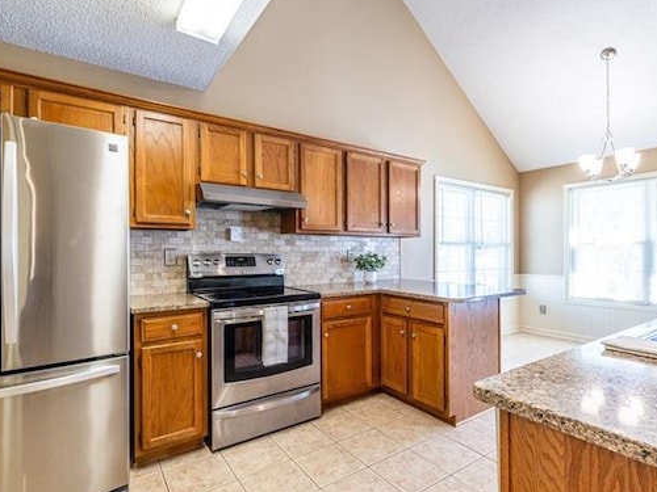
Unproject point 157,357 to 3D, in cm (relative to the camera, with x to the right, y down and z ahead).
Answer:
(-98, 65, 215)

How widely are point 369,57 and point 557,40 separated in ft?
6.23

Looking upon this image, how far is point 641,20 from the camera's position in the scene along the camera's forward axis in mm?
3311

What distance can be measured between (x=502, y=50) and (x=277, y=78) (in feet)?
8.54

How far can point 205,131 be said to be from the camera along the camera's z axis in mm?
2679

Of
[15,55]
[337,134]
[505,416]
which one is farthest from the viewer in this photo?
[337,134]

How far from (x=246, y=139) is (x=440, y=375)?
7.37 ft

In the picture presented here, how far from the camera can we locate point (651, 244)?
434 cm

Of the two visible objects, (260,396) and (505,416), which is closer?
(505,416)

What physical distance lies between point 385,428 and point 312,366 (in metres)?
0.67

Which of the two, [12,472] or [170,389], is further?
[170,389]

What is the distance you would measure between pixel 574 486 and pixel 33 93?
293cm

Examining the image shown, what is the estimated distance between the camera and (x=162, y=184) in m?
2.51

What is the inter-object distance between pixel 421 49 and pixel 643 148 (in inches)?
116

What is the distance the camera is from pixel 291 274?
3.36 m

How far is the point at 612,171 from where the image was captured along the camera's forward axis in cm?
467

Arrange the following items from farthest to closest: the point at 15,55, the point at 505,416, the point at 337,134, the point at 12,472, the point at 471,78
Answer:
the point at 471,78, the point at 337,134, the point at 15,55, the point at 12,472, the point at 505,416

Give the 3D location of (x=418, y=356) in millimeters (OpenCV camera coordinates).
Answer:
(691, 844, 2774)

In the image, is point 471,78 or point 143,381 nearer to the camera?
point 143,381

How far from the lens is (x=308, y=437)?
2.44 metres

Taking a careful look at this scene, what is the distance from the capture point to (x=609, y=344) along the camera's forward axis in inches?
46.2

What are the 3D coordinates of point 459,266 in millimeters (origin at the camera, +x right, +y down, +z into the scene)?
(1737, 284, 4839)

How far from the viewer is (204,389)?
7.54 feet
